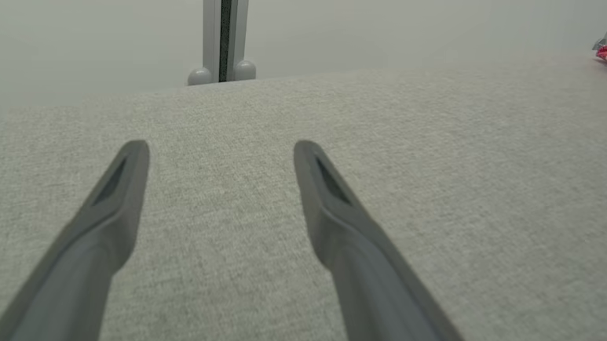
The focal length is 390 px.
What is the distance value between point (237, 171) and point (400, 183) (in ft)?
0.262

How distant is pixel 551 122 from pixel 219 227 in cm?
23.6

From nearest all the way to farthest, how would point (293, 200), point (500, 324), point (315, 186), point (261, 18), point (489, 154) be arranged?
point (315, 186) → point (500, 324) → point (293, 200) → point (489, 154) → point (261, 18)

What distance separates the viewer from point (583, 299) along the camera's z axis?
159 mm

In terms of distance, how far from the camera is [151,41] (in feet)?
1.765

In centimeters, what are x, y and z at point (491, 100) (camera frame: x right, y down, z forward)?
(13.5, -5.2, 30.4)

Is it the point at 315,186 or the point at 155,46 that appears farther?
the point at 155,46

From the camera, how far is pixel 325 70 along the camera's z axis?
2.438ft

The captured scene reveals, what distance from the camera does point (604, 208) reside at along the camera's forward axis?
0.205 m

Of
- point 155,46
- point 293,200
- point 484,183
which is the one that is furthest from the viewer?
point 155,46

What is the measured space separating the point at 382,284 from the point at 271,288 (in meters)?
0.077

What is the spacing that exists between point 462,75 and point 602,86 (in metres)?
0.118

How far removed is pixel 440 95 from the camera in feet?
0.996

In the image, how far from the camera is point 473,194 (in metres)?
0.201

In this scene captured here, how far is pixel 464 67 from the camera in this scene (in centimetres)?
37.7

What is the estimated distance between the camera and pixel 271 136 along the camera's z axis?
0.739 ft

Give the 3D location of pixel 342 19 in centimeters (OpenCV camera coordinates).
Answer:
(7.1, -27.4, 69.4)

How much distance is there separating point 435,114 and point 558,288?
0.136 metres

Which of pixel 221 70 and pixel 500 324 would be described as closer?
pixel 500 324

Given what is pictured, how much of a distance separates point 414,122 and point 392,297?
0.202m

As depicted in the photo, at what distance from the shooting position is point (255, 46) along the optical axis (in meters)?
0.646

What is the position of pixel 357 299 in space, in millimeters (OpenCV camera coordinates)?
(9, 22, 73)

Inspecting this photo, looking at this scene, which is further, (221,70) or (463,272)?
(221,70)
